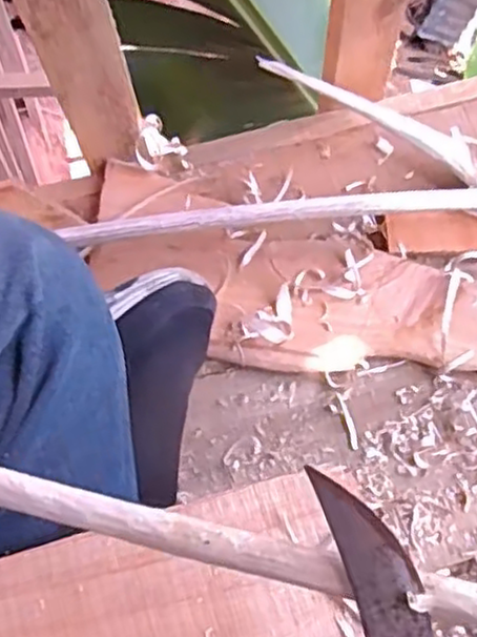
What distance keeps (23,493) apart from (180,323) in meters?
0.205

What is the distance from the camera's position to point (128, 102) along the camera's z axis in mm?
549

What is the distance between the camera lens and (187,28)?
1.005 meters

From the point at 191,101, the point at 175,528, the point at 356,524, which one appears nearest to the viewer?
the point at 356,524

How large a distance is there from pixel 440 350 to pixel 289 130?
0.733ft

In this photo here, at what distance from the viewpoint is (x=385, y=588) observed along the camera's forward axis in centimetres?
23.8

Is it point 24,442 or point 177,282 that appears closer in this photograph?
point 24,442

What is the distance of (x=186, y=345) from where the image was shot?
0.477 m

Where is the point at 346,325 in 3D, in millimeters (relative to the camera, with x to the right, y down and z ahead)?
(80, 5, 548)

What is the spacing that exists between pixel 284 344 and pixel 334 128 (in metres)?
0.193

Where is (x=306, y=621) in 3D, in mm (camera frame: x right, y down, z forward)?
(33, 144, 348)

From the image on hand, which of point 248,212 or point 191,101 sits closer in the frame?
point 248,212

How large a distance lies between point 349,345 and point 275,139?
19.0cm

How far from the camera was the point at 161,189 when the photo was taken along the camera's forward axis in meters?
0.588

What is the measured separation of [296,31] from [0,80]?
982 millimetres

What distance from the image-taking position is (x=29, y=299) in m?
0.356

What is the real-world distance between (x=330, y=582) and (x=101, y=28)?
379mm

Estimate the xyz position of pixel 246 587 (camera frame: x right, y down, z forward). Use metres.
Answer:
(0.004, 0.127, 0.349)

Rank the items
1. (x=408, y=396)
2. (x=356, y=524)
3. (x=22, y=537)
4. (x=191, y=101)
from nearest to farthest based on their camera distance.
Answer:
(x=356, y=524) → (x=22, y=537) → (x=408, y=396) → (x=191, y=101)

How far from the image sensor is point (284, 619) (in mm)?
347

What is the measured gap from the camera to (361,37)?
54.7cm

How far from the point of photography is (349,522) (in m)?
0.237

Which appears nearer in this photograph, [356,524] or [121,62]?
[356,524]
